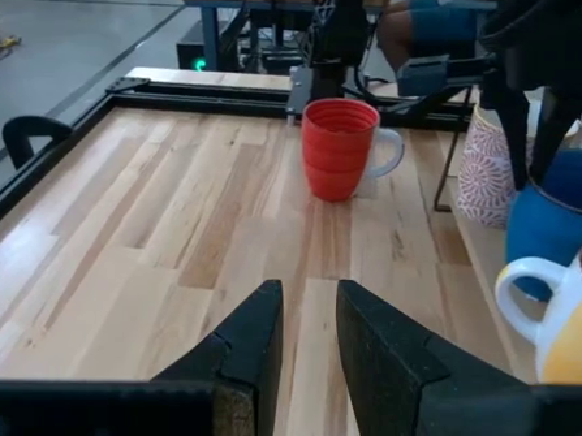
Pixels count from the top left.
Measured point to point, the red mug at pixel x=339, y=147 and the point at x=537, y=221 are 212 mm apart.
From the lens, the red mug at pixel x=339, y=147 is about 463 mm away.
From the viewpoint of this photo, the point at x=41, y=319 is 375 mm away.
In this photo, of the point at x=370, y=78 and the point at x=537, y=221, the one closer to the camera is the point at x=537, y=221.
